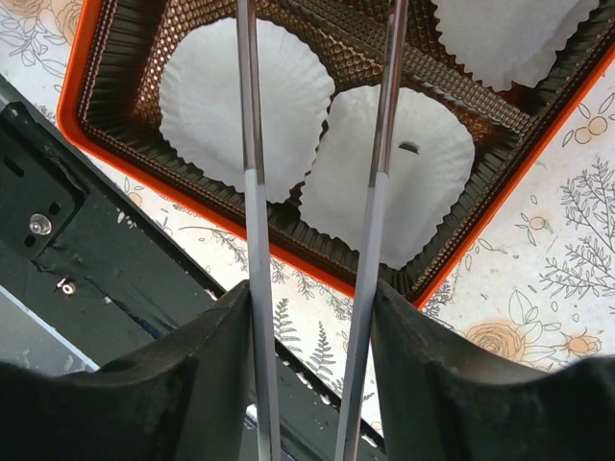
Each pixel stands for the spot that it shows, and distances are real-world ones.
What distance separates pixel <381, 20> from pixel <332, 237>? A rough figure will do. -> 11 centimeters.
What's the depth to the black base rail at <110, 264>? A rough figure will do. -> 29 centimeters.
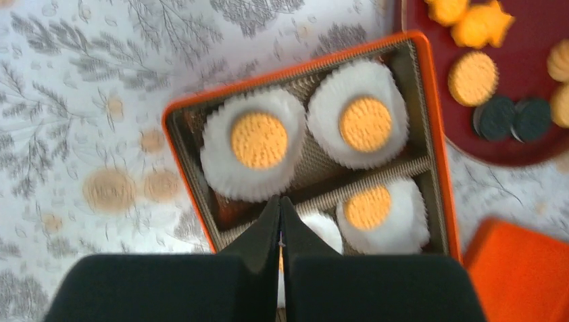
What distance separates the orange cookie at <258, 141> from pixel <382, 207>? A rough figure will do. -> 14 centimeters.
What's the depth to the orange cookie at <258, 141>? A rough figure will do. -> 24 centimeters.
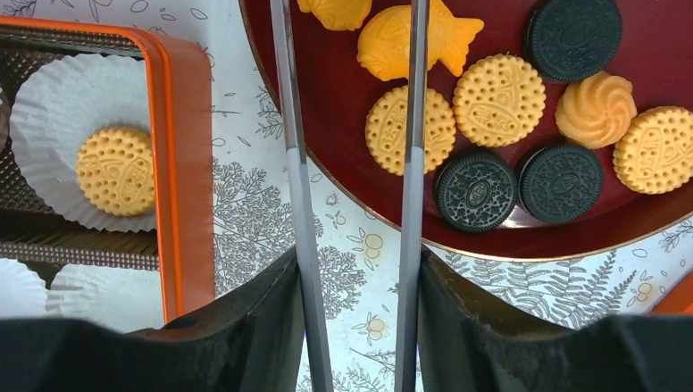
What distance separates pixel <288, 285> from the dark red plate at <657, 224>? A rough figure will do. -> 21 centimeters.
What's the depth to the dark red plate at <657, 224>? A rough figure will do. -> 20 centimeters.
